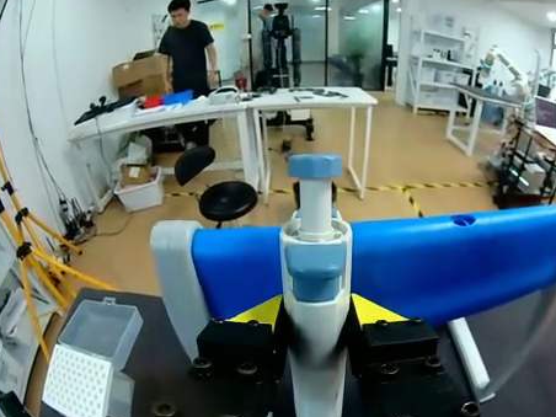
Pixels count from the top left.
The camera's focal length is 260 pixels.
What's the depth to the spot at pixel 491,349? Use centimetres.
24

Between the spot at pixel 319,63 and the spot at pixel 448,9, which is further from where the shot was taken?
spot at pixel 319,63

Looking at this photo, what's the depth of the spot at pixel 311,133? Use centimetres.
284

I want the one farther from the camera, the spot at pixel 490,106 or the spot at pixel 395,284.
spot at pixel 490,106

